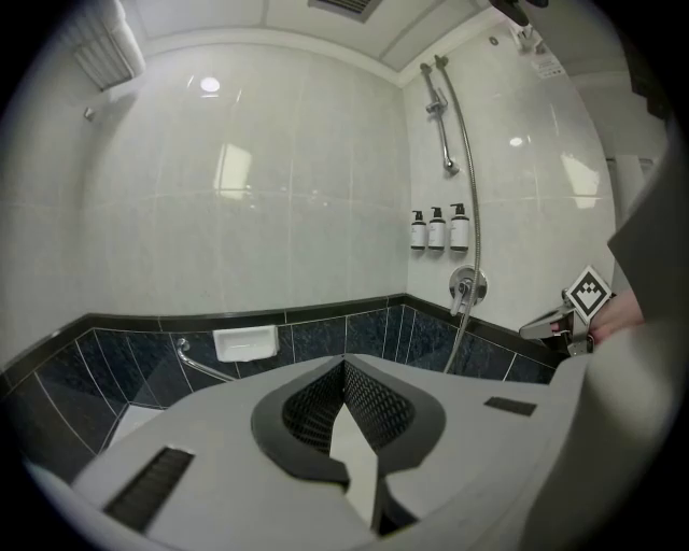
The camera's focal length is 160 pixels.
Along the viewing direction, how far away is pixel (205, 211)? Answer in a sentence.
Pixel (205, 211) lies at roughly 40.7 cm from the camera.

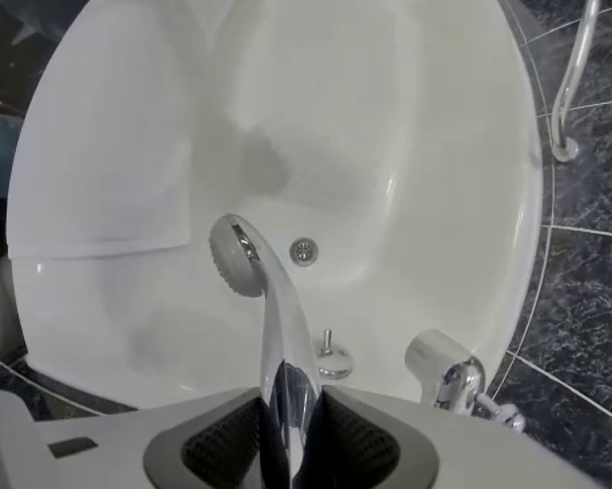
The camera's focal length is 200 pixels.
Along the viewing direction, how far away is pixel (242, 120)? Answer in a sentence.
Pixel (242, 120) lies at roughly 42.9 cm from the camera.

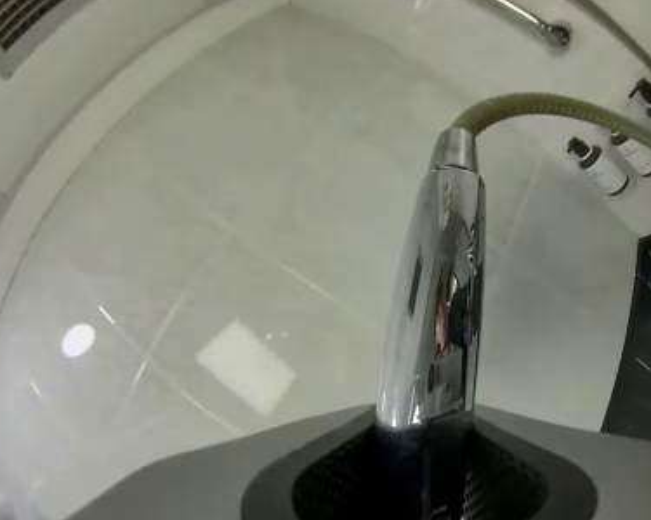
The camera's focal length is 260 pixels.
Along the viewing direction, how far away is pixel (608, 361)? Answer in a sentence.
Pixel (608, 361) lies at roughly 32.1 cm from the camera.

